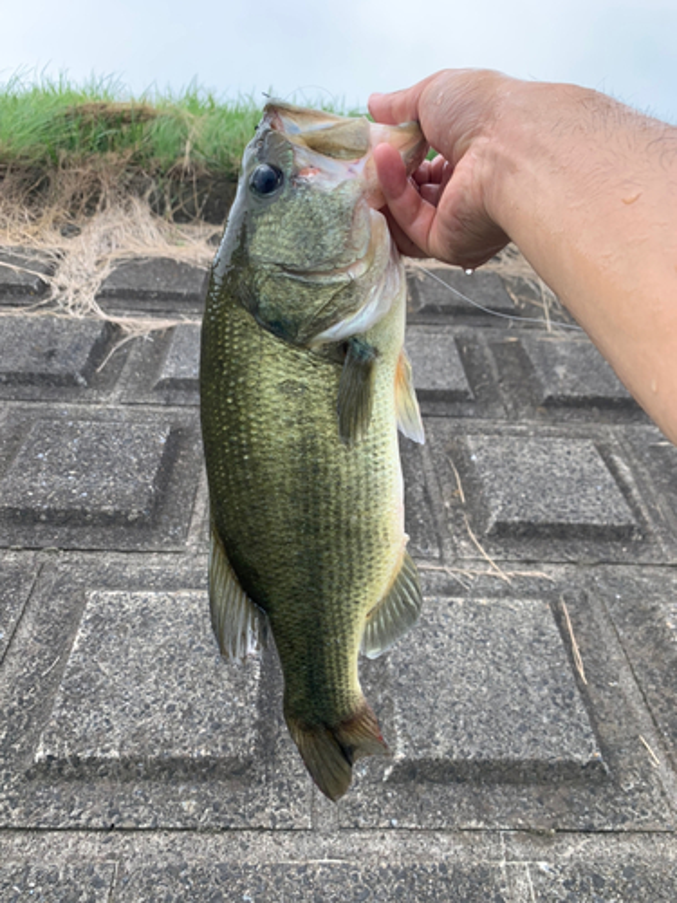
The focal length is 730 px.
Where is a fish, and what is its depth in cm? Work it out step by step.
Location: (309, 427)
Opposite edges: (298, 107), (325, 795)
Apparent size = √((325 − 298)² + (795 − 107)²) = 689 px
Real size ≈ 35.0 cm
Distance = focal length × real size / apparent size = 730 × 35.0 / 689 = 37.1 cm
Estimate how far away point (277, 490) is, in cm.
36.8
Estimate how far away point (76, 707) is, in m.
0.50
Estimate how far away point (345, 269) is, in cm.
37.0
